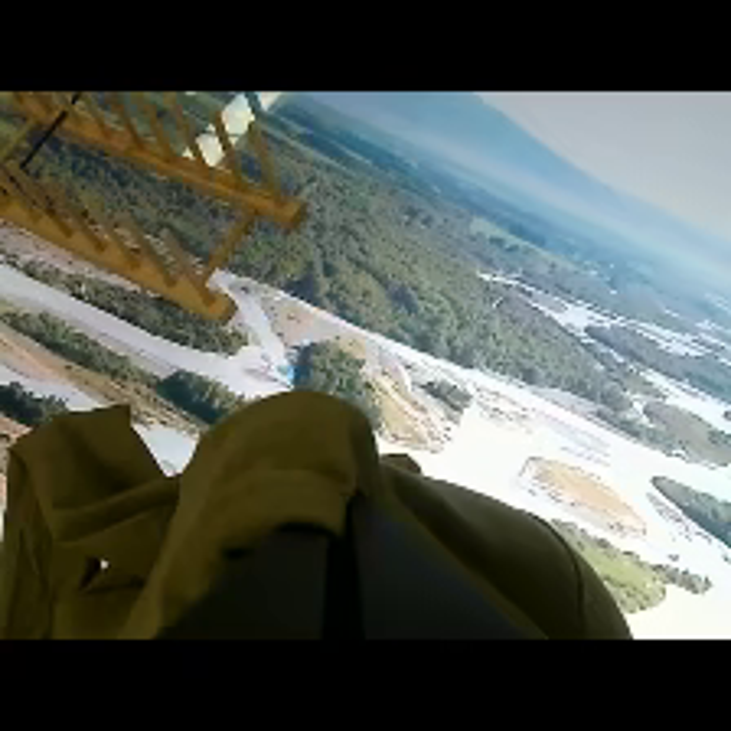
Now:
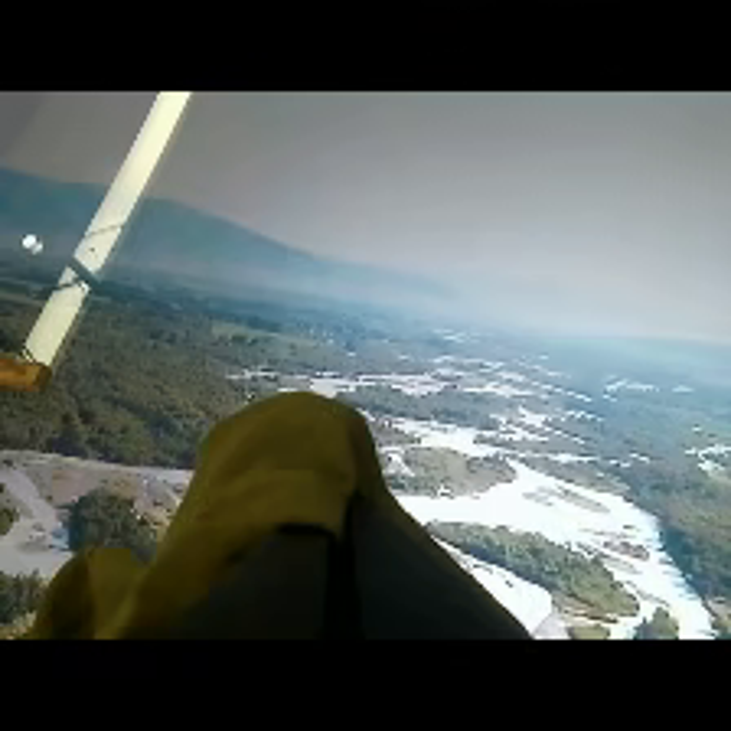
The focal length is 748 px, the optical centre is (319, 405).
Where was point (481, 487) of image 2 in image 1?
[719, 461]
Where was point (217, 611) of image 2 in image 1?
on the gripper
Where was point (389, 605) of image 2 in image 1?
on the gripper
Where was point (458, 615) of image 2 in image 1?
on the gripper
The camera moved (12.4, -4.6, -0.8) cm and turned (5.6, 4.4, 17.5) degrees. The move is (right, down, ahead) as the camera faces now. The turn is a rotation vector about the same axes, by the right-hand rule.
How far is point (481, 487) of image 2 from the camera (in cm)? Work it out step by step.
Match in image 1: (719, 461)
Lens distortion: small
With the camera's turn undone = (719, 461) rotated by (-5.6, -4.4, -17.5) degrees = (659, 420)
Shift in x = 659 - 481 = 178 px
Pixels from centre = 659 - 319 = 340 px
Depth = (focal length * move right - pixels from centre * move ahead) / shift = (748 * 12.4 - 340 * (-0.8)) / 178 = (9275.2 - (-272)) / 178 = 9547.2 / 178 = 53.6 cm
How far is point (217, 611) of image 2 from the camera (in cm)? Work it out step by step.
Match in image 1: it moves with the camera, so can't triangulate
Depth ≈ 10.6 cm
